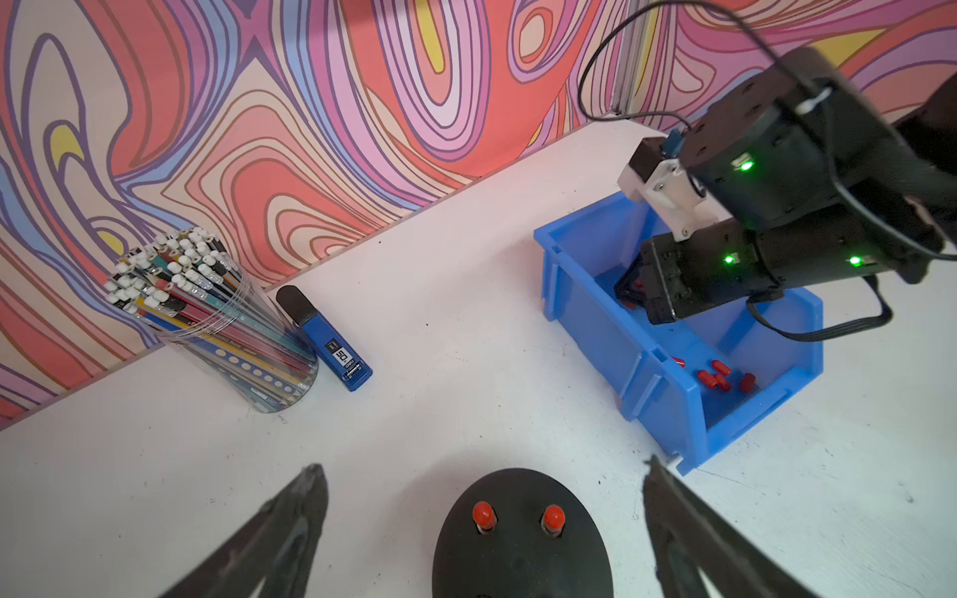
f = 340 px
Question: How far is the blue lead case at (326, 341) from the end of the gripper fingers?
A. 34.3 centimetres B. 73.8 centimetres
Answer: A

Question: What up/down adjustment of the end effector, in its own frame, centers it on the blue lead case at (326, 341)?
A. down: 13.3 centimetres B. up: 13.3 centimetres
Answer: A

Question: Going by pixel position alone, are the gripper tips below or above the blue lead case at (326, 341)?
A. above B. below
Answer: B

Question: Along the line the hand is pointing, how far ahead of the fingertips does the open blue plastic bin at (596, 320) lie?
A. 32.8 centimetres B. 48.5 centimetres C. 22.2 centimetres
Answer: C

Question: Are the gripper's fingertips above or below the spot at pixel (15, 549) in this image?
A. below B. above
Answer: B

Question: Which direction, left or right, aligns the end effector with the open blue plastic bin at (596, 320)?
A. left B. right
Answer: B

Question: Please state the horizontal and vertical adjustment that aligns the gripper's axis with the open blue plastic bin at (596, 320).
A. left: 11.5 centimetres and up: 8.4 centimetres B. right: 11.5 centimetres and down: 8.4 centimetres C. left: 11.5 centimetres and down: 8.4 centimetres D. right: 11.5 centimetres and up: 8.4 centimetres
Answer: B

